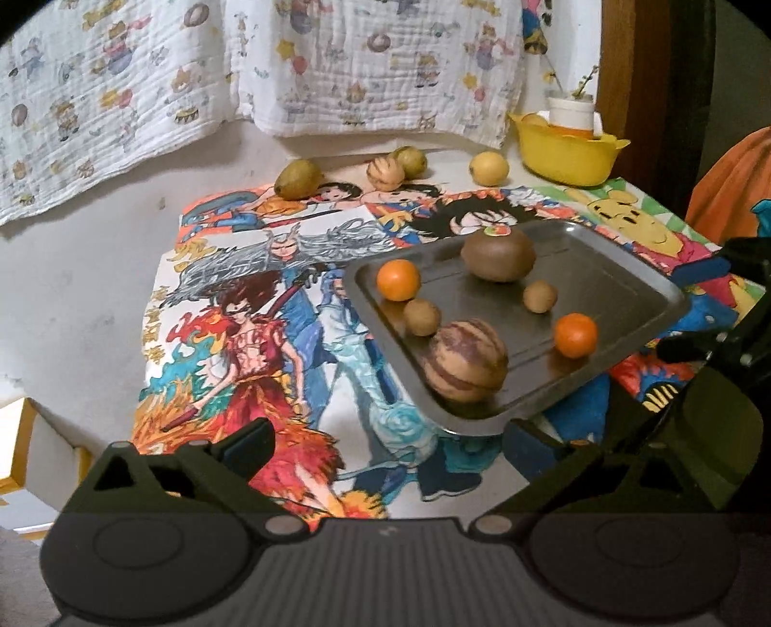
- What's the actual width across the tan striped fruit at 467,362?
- ~4.7 cm.
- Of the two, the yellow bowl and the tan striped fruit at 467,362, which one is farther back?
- The yellow bowl.
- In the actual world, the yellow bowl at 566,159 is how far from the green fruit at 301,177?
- ~41.0 cm.
